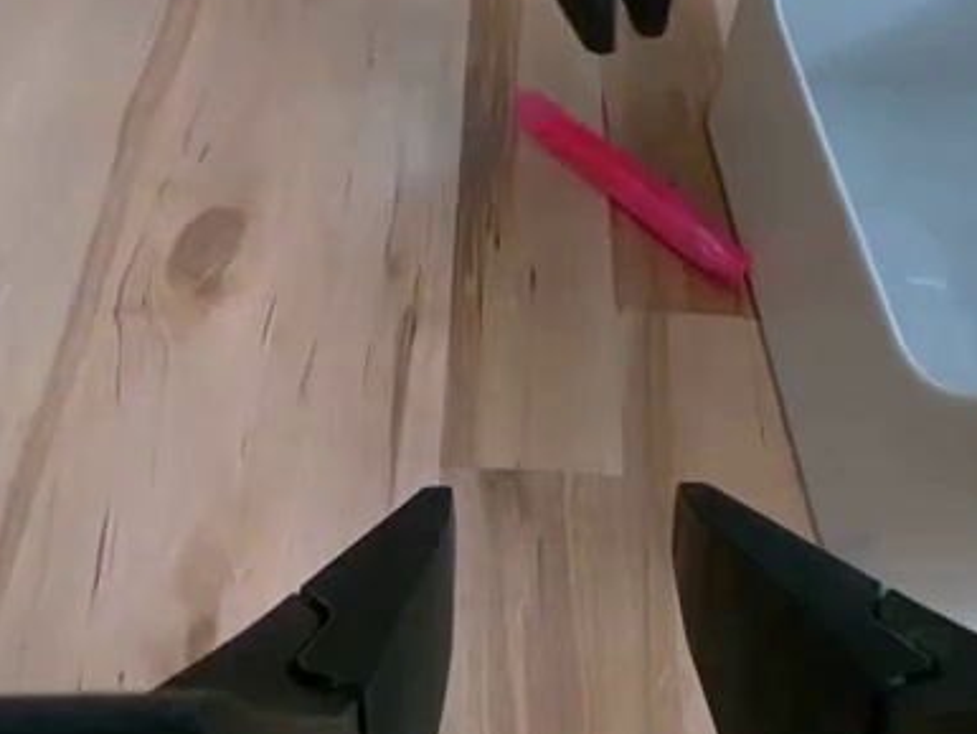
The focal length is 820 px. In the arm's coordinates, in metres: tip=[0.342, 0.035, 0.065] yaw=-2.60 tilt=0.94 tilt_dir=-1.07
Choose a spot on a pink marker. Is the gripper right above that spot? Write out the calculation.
Pink marker: pixel (658, 206)
Spot straight below the gripper: (524, 661)
Offset right in the picture ~ 0.038 m
Offset up in the picture ~ 0.123 m
Picture right, in the arm's axes = (cos(yaw), sin(yaw)) = (cos(-2.60), sin(-2.60)) = (-0.857, -0.516)
Picture up, in the arm's axes = (-sin(yaw), cos(yaw)) = (0.516, -0.857)
Move = offset right * picture right + offset up * picture up = 0.038 * (-0.857, -0.516) + 0.123 * (0.516, -0.857) = (0.031, -0.125) m
Goal = tip + move = (0.342, 0.035) + (0.031, -0.125) = (0.373, -0.090) m
Length of the move = sqrt(0.031**2 + (-0.125)**2) = 0.129 m
Lined up (within 0.02 m)? 0.129 >= 0.02, so no
